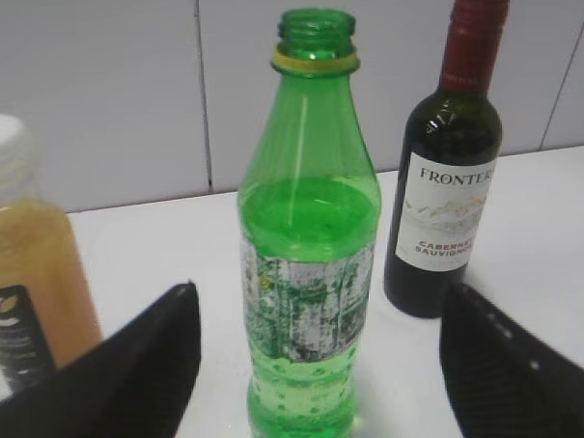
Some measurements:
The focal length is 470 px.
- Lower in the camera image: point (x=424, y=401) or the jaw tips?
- point (x=424, y=401)
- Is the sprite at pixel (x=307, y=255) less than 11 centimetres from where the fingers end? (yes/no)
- yes
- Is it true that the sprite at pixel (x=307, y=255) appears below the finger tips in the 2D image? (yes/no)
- no
